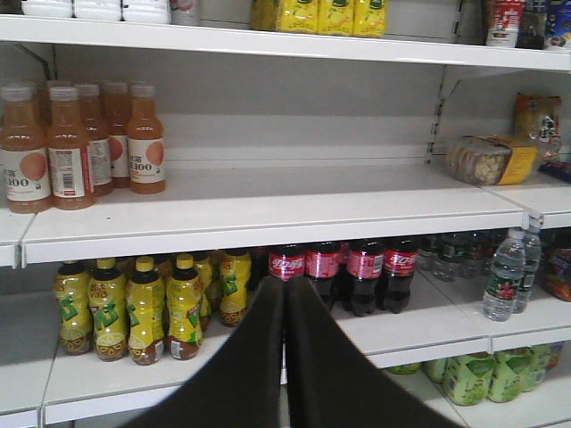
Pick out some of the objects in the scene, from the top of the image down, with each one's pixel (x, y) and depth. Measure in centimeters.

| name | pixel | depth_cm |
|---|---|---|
| clear water bottle | [532, 243] | 99.6 |
| clear water bottle | [429, 243] | 121.0 |
| clear water bottle | [451, 250] | 116.7 |
| dark cola bottle | [259, 255] | 98.1 |
| dark cola bottle | [400, 259] | 96.5 |
| dark cola bottle | [322, 259] | 93.5 |
| dark cola bottle | [365, 261] | 95.1 |
| dark cola bottle | [285, 262] | 91.3 |
| clear water bottle | [471, 264] | 118.8 |
| yellow mustard bottle | [235, 265] | 88.5 |
| clear water bottle | [507, 267] | 98.3 |
| dark cola bottle | [343, 283] | 101.2 |
| yellow mustard bottle | [107, 284] | 77.0 |
| yellow mustard bottle | [70, 287] | 78.2 |
| yellow mustard bottle | [184, 288] | 78.2 |
| yellow mustard bottle | [145, 289] | 76.4 |

